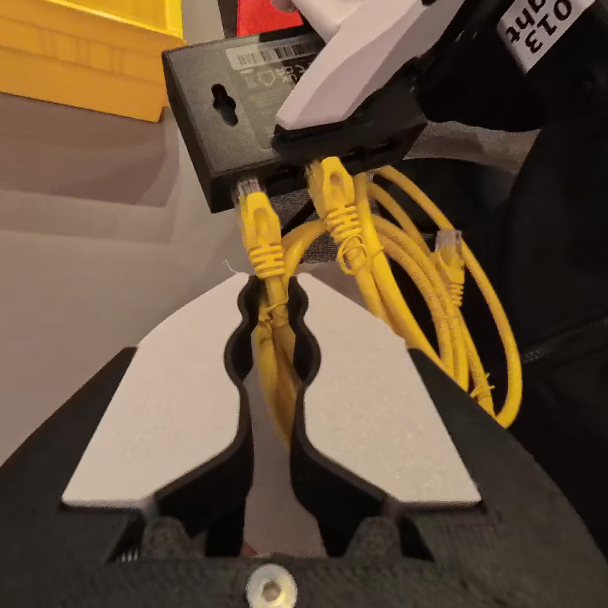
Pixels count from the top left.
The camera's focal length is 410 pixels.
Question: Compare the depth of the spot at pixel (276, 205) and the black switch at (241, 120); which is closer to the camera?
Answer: The black switch at (241, 120)

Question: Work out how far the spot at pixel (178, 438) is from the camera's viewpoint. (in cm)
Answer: 7.0 cm

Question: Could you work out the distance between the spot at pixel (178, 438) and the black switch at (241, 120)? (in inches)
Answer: 4.3 in

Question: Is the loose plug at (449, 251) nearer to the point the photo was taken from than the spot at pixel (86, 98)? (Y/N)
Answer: Y

